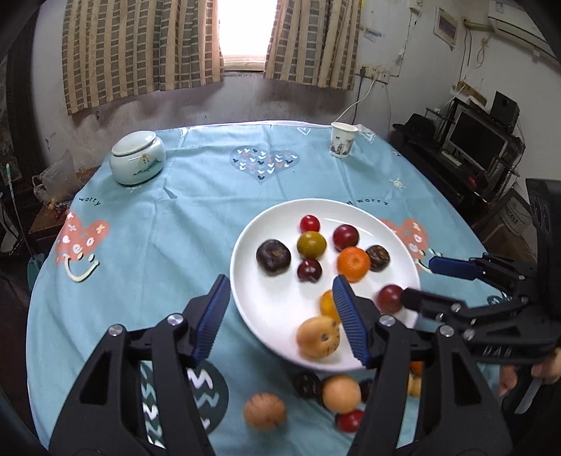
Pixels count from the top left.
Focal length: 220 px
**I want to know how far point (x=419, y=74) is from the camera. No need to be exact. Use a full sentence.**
In camera coordinates, point (x=419, y=74) has a depth of 37 in.

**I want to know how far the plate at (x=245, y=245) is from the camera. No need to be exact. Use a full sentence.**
In camera coordinates, the plate at (x=245, y=245) has a depth of 11 in.

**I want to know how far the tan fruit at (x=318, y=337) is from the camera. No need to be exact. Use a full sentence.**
In camera coordinates, the tan fruit at (x=318, y=337) has a depth of 7 in.

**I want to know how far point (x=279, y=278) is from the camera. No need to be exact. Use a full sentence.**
In camera coordinates, point (x=279, y=278) has a depth of 11 in.

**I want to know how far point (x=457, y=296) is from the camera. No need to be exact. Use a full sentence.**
In camera coordinates, point (x=457, y=296) has a depth of 10 in.

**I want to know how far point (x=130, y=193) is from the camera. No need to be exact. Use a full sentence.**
In camera coordinates, point (x=130, y=193) has a depth of 14 in.

